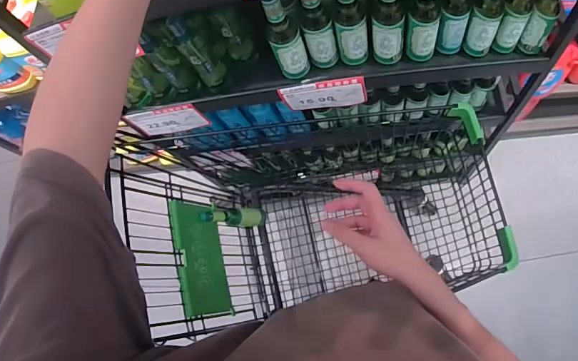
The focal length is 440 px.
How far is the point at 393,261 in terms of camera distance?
460 mm

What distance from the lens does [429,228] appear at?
1.073 metres

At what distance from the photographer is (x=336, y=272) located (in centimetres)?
114.9

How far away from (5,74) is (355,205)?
83.3 centimetres

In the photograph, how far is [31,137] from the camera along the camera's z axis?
0.978 ft

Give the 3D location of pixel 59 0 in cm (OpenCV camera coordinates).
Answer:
(-28.7, -21.4, 45.5)

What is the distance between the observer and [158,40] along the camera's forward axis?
61.3 centimetres

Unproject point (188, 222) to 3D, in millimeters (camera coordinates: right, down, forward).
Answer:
(-220, 91, 942)

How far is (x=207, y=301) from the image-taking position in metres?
0.925

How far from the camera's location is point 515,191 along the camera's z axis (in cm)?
148.4

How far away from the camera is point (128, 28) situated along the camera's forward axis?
31.4cm

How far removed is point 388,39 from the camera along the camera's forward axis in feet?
2.031

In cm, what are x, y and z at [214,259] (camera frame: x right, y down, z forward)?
(-17.3, 18.4, 100.1)
